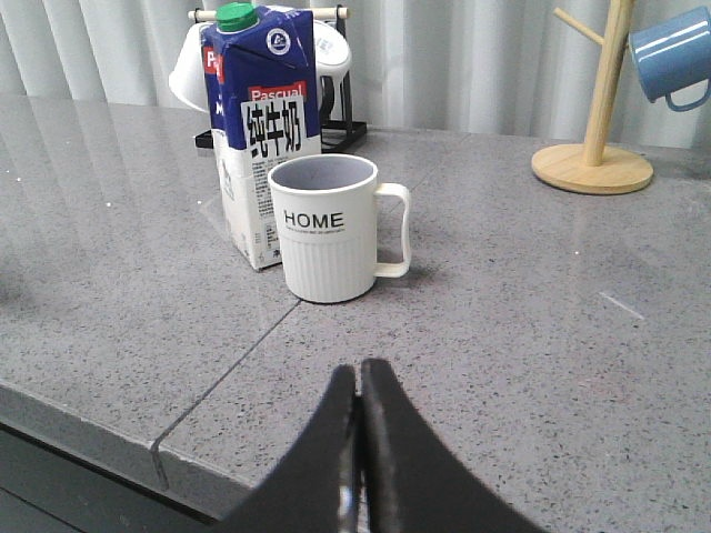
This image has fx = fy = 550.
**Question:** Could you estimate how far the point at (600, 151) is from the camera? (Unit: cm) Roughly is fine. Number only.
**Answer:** 61

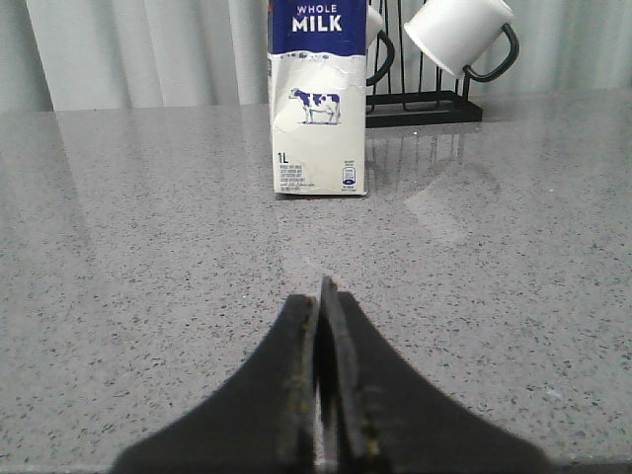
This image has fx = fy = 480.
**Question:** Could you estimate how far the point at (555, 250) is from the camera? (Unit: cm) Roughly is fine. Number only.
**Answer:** 30

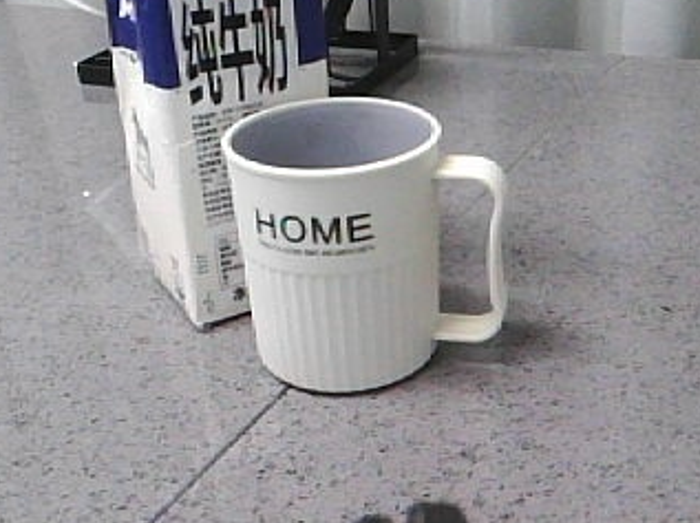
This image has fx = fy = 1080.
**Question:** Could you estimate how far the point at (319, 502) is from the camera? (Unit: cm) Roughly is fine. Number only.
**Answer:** 37

